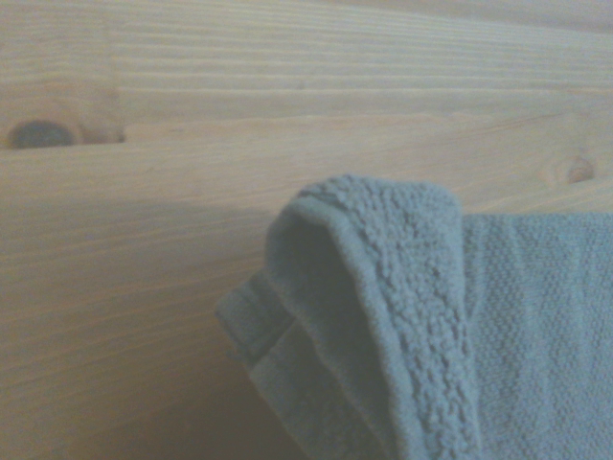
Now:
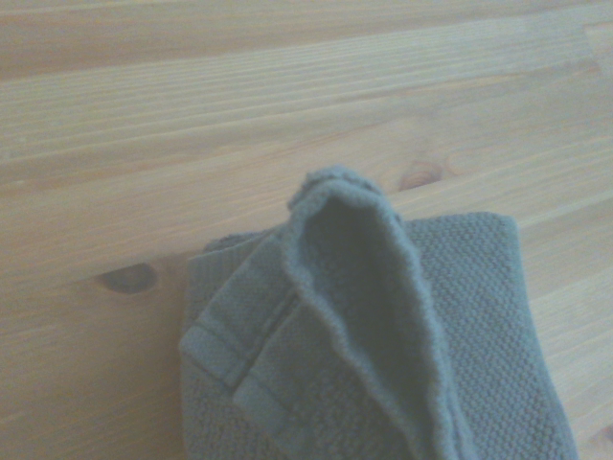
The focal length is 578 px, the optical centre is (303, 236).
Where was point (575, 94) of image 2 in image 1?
out of view
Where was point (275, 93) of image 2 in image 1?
[488, 67]
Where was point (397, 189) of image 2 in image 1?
[567, 181]
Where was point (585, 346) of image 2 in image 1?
out of view
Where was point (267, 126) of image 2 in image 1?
[483, 99]
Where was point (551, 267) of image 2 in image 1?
out of view
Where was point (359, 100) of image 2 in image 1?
[543, 89]
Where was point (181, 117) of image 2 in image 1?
[423, 75]
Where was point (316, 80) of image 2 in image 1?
[515, 61]
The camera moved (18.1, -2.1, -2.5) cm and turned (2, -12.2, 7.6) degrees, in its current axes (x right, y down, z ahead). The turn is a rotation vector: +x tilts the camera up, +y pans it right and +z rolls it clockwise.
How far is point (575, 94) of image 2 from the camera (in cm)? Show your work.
In image 1: out of view, so can't triangulate
Depth ≈ 44.1 cm
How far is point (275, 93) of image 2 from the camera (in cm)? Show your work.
In image 1: (488, 67)
Lens distortion: small
Corrected for the turn = (488, 67) rotated by (-2, 12.2, -7.6) degrees = (607, 41)
Shift in x = 607 - 275 = 332 px
Pixels from centre = 607 - 303 = 304 px
Depth = (focal length · move right - pixels from centre · move ahead) / shift = (578 · 18.1 - 304 · (-2.5)) / 332 = (10461.8 - (-760)) / 332 = 11221.8 / 332 = 33.8 cm
